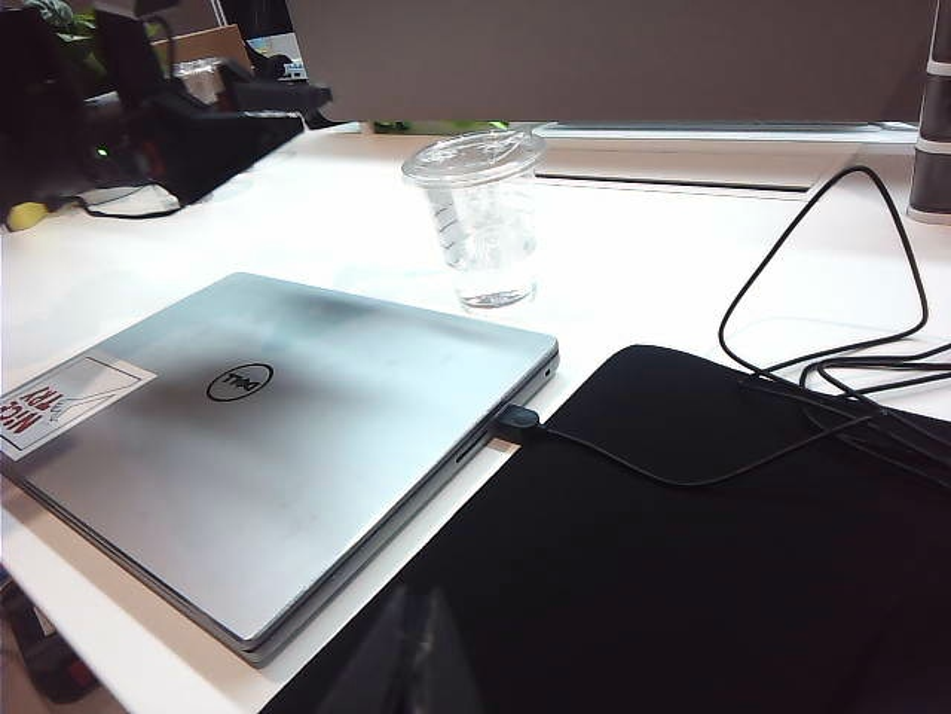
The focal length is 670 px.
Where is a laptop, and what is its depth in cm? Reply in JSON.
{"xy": [253, 438], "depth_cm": 35.9}
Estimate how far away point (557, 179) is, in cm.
70.0
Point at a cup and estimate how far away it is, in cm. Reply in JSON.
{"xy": [477, 177], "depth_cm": 41.0}
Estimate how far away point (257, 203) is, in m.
0.821
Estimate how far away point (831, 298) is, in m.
0.415
